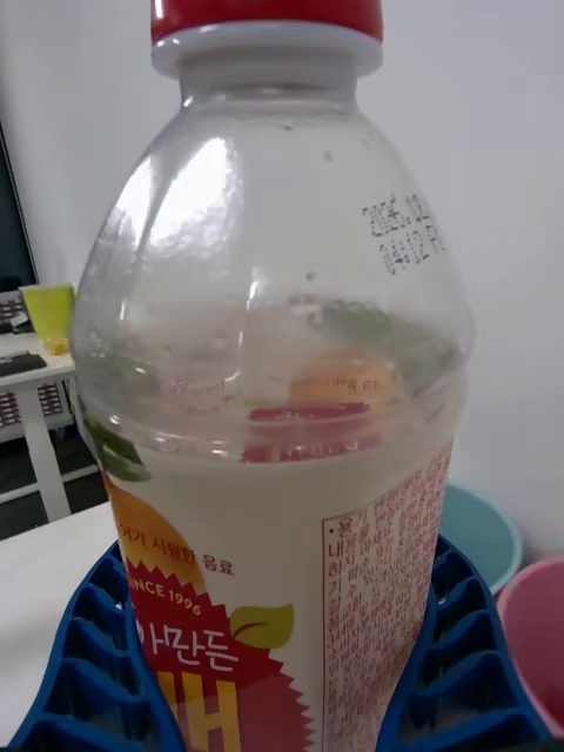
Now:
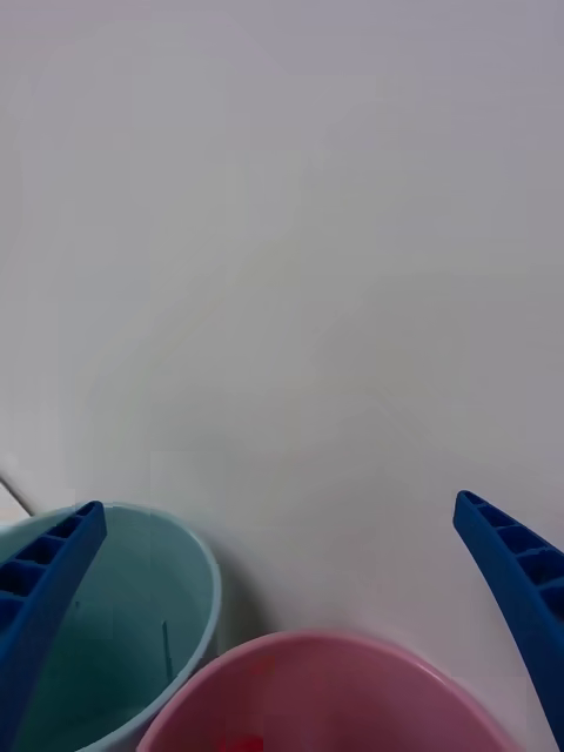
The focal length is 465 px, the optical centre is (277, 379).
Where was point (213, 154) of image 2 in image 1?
[497, 209]
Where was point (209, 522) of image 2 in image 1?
[476, 490]
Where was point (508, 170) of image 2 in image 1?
out of view
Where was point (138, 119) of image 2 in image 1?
[426, 193]
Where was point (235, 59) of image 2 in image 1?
[521, 146]
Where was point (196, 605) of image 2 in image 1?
[475, 553]
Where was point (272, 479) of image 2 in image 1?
[546, 443]
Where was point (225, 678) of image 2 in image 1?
[536, 581]
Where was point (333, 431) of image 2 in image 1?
out of view
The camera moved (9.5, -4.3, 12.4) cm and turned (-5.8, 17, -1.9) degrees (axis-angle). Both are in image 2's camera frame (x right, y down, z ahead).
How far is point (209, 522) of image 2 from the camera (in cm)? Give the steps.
In image 1: (476, 490)
Lens distortion: small
Without the rotation = (476, 490) rotated by (5.8, -17, 1.9) degrees = (322, 438)
Disparity in x = 322 - 209 = 113 px
Pixels from centre = 322 - 277 = 45 px
Depth = (focal length × move right - pixels from centre × move ahead) / disparity = (465 × 9.5 - 45 × 12.4) / 113 = (4417.5 - 558) / 113 = 3859.5 / 113 = 34.2 cm
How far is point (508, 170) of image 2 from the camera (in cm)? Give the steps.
In image 1: out of view, so can't triangulate
Depth ≈ 14.8 cm
